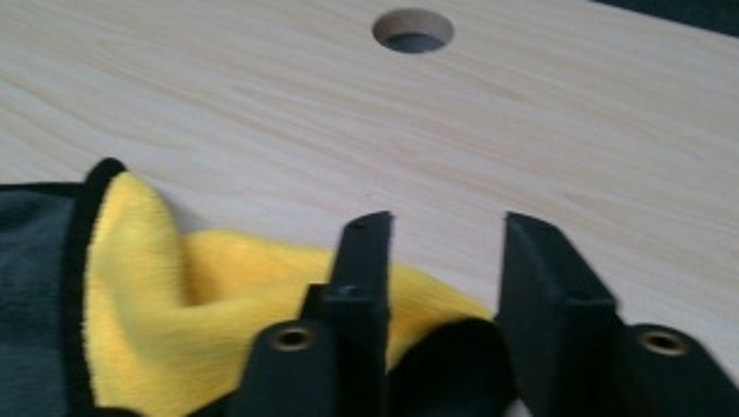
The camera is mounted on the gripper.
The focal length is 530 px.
Can you tell how much farther the camera is from the spot at pixel (x=720, y=246) than from the spot at pixel (x=556, y=410), in centimetres?
14.0 centimeters

Can you tell how much farther the camera is from the spot at pixel (x=417, y=44) than from the spot at pixel (x=657, y=343), in centimetres?
25.7 centimeters

Can you tell how much farther the camera is from the spot at pixel (x=657, y=59) than from the spot at pixel (x=255, y=263), in centimetres?
9.0 centimeters

Estimate depth: the spot at pixel (x=90, y=25). (Unit: centimetres)
33.1 centimeters

So how far is the spot at pixel (x=657, y=343) from the spot at pixel (x=556, y=410), in centimetres?
1.7 centimeters

What distance is there between the spot at pixel (x=720, y=246) and the spot at pixel (x=90, y=25), in centimetres?
36.3 centimeters

